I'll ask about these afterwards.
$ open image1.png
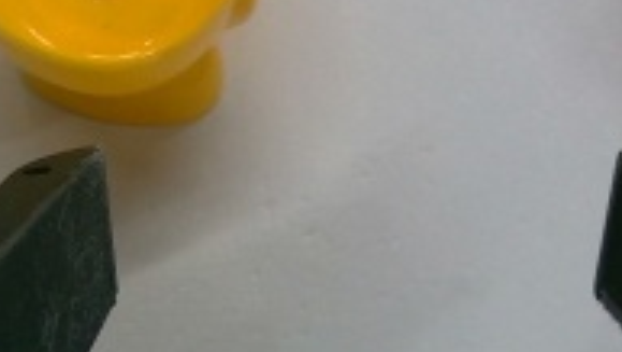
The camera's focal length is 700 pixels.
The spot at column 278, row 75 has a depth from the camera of 18.8cm.
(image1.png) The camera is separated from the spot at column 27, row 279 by 7.9cm.
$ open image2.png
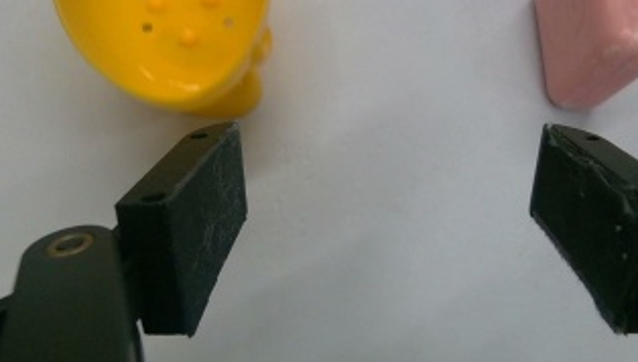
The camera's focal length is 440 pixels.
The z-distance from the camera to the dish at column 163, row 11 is 18.5cm.
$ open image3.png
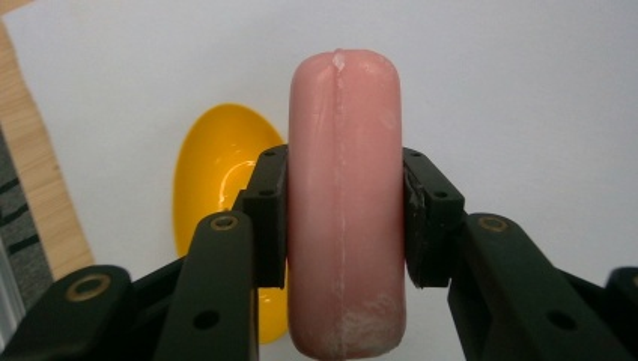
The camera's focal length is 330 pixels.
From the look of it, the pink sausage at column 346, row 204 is 7.4cm from the camera.
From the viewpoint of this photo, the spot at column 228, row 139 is 19.6cm away.
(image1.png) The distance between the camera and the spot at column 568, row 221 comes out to 18.2cm.
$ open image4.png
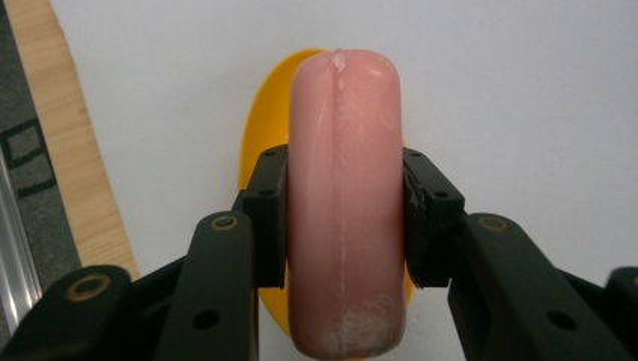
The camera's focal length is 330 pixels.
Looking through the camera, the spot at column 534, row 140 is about 19.3cm away.
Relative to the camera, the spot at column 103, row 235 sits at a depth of 19.5cm.
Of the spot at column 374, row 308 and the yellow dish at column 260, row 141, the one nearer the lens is the spot at column 374, row 308.
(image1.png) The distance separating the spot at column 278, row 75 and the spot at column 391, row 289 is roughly 6.4cm.
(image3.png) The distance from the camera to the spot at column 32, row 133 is 25.1cm.
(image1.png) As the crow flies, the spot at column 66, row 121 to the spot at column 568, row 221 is 13.0cm.
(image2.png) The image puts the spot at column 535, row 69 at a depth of 21.8cm.
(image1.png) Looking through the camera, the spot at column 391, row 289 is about 16.3cm away.
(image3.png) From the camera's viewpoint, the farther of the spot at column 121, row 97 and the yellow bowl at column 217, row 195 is the spot at column 121, row 97.
